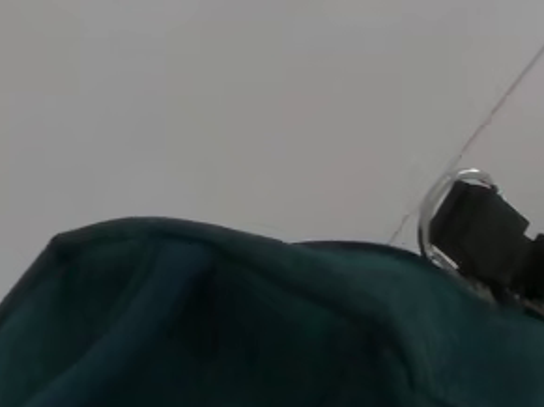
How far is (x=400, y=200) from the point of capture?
2.395 feet

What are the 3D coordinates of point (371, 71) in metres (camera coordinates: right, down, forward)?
(0.055, -0.074, 0.634)

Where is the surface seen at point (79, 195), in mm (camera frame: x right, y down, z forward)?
(-88, -4, 540)

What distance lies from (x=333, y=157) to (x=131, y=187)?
0.462 ft

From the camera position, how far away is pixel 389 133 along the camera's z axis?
2.226 ft

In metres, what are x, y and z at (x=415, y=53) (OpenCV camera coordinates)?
(0.083, -0.087, 0.652)

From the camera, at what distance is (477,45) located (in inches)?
27.15

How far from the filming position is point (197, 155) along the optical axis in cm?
57.7

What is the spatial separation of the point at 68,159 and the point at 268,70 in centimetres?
11.4

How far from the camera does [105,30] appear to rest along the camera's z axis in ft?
1.629

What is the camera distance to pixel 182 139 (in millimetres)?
564

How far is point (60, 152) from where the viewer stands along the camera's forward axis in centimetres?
51.8

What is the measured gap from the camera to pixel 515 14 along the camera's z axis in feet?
2.292

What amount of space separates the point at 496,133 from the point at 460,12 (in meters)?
0.131

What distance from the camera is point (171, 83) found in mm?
539
